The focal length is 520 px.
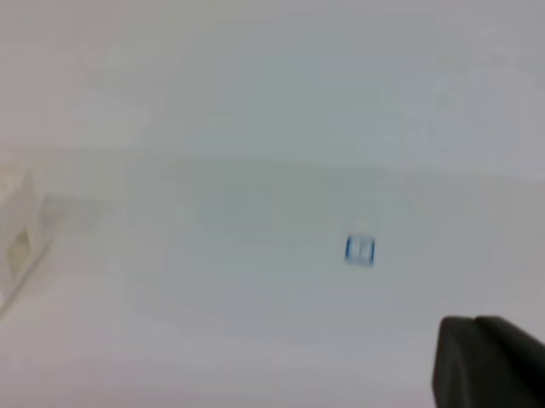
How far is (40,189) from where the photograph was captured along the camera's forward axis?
1.657 ft

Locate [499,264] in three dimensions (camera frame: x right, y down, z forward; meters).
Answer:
(0.204, 0.040, 0.451)

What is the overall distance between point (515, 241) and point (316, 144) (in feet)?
0.738

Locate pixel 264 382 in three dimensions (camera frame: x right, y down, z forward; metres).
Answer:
(0.001, 0.103, 0.328)

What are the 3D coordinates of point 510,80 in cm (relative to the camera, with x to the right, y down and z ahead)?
(25.4, -14.3, 53.6)

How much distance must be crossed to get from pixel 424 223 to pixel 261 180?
0.169m

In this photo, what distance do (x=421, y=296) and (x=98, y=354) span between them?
0.242 metres

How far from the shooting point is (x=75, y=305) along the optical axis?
0.373m

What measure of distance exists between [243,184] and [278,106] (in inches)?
3.66

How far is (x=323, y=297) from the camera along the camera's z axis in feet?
1.304

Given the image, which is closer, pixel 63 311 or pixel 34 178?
pixel 63 311

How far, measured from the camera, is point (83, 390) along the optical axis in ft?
1.028

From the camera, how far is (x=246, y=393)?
1.051 ft

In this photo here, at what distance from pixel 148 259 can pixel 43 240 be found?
0.090 meters

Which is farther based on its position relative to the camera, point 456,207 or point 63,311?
point 456,207

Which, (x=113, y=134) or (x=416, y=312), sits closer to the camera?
(x=416, y=312)

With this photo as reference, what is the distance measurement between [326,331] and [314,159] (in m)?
0.263

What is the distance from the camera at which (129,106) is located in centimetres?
55.9

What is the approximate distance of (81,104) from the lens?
0.559 meters

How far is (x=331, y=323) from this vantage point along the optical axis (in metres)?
0.376

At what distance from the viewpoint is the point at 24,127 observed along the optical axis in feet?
1.899
